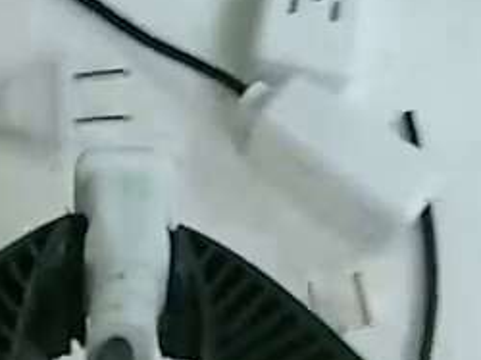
Is the white plastic plug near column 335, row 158 less than 10 mm in width? Answer in JSON.
=> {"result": false}
Picture the camera frozen in place: which way must the white plastic plug move to reach the horizontal centre of the image? Answer in JSON.
=> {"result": "left"}
